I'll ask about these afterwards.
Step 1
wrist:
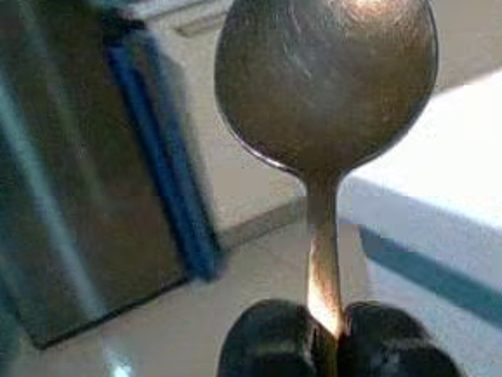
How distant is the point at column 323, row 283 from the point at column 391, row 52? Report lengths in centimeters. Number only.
4.5
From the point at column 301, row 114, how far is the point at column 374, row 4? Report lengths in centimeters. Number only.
2.4
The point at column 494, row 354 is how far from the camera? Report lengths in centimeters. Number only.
29.4
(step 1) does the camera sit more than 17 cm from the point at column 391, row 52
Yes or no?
No.
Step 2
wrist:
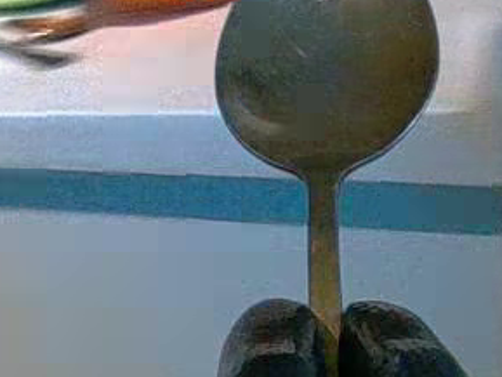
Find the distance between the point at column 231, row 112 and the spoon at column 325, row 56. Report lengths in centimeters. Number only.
2.1
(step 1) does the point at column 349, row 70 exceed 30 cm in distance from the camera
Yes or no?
No.
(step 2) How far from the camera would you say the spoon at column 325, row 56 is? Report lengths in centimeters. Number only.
12.8
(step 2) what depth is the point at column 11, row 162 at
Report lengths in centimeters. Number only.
40.5
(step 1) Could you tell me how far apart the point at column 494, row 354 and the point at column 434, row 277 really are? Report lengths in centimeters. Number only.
4.5
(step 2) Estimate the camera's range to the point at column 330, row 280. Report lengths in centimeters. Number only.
11.6
